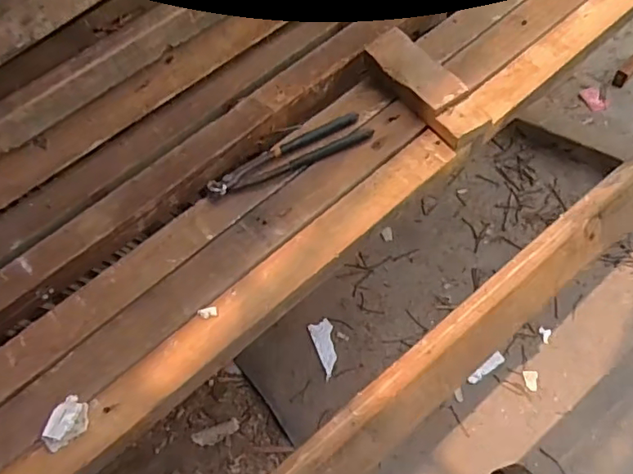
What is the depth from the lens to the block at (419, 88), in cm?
73.4
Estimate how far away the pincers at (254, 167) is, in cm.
71.6
